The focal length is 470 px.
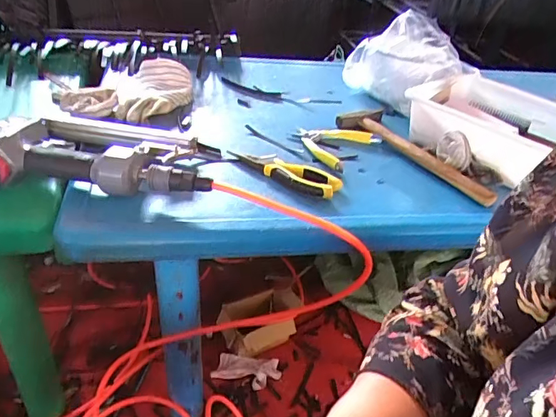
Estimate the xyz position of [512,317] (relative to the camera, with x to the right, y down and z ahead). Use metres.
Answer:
(0.126, 0.058, 0.253)

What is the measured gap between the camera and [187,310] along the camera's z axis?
0.666m

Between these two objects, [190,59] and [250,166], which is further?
[190,59]

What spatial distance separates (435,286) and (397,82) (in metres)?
0.579

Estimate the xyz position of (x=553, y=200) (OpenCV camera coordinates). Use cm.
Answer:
(14.6, -0.4, 24.9)

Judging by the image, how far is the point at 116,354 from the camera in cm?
103.0

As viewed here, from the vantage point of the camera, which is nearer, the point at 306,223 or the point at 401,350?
the point at 401,350

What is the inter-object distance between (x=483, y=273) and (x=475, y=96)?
2.063 ft

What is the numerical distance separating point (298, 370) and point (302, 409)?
9.3cm

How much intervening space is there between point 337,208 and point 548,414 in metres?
0.401

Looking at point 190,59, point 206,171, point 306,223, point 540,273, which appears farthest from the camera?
point 190,59

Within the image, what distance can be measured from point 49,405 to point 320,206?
2.063 feet

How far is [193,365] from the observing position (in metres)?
0.750

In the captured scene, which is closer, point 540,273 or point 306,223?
point 540,273

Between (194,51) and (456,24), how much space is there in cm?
101.4

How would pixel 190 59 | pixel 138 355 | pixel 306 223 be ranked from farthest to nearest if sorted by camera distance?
pixel 190 59, pixel 138 355, pixel 306 223

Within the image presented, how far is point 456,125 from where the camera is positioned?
31.45 inches

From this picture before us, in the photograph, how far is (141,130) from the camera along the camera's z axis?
636 mm

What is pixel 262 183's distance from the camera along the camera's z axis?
0.618 meters

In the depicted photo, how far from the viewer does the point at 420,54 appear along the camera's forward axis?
82.6 cm

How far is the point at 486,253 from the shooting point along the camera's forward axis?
286mm

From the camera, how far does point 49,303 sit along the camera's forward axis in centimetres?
108.3

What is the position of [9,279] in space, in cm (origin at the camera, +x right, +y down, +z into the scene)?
(-37.5, 9.9, 65.8)
